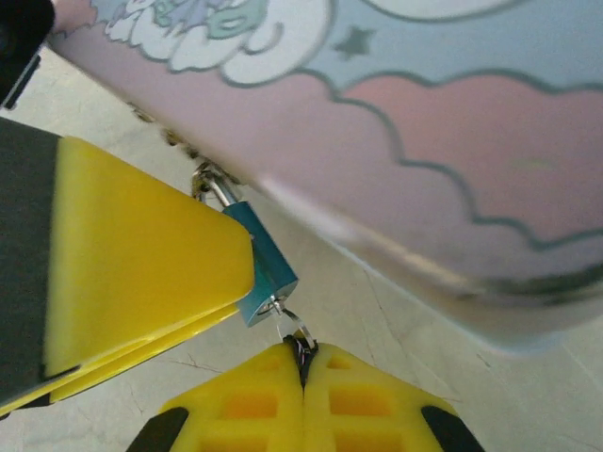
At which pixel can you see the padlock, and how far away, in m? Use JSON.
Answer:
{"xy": [265, 268], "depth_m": 0.089}

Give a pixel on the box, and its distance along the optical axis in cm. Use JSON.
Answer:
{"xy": [424, 113], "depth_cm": 4.5}

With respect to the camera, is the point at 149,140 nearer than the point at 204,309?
No

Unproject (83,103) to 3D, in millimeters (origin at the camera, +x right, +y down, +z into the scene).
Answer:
(-174, -101, 298)

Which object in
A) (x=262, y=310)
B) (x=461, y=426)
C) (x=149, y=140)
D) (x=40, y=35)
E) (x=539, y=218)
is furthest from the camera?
(x=149, y=140)

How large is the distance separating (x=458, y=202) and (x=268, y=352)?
61mm

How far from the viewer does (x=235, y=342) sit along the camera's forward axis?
0.158 meters

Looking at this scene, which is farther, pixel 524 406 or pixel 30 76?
pixel 30 76

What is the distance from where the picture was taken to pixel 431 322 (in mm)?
119

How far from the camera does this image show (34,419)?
0.218 metres

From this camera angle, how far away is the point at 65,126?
1.001 ft

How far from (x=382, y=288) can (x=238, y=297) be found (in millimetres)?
70

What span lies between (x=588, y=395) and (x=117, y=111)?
295 millimetres

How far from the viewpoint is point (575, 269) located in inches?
1.40

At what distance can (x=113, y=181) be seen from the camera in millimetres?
60

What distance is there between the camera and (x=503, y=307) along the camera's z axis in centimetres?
3.8

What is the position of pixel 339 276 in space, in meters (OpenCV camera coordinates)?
(0.016, 0.019, 0.141)

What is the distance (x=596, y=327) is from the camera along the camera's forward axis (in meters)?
0.098

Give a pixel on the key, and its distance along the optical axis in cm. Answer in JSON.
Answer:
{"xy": [294, 325], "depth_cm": 9.0}

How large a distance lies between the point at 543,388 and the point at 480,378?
16 mm
